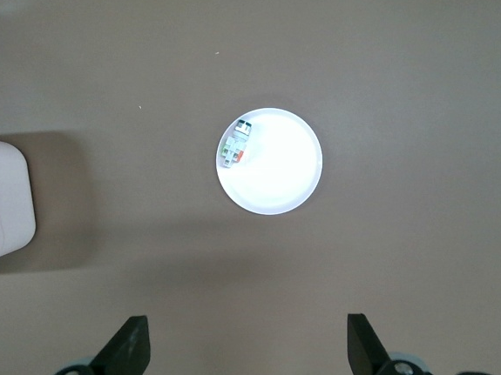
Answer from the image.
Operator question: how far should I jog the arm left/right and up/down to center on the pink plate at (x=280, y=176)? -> right: 34 mm, up: 49 mm
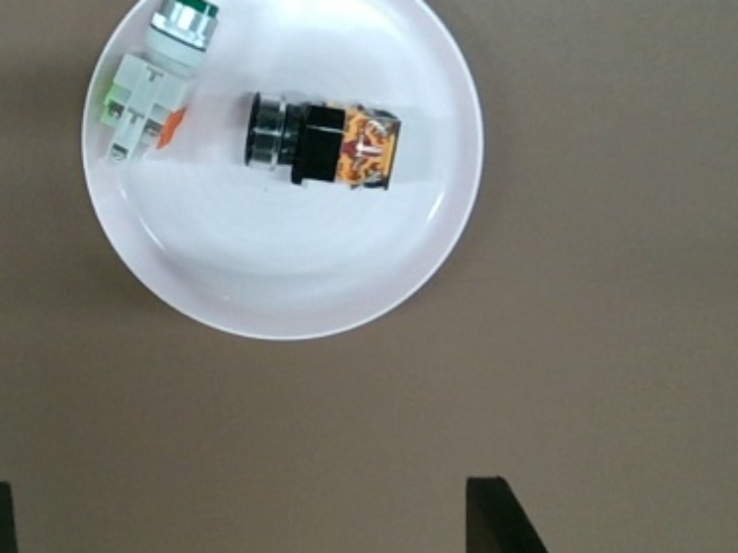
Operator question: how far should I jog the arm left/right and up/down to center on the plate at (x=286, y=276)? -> right: 11 mm, up: 4 mm
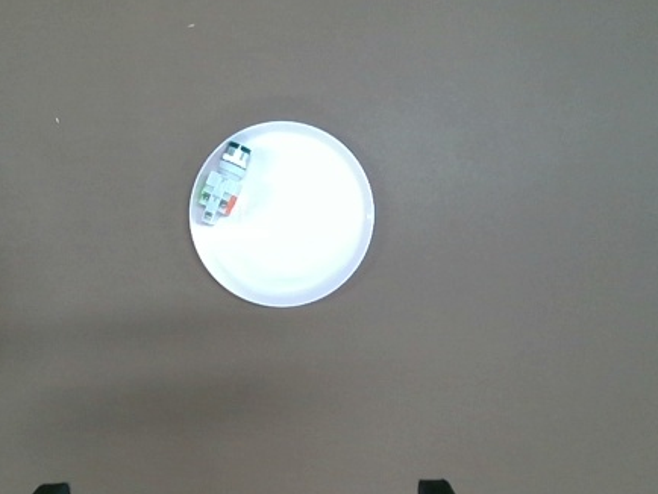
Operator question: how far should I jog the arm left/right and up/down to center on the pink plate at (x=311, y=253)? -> right: 43 mm, up: 35 mm
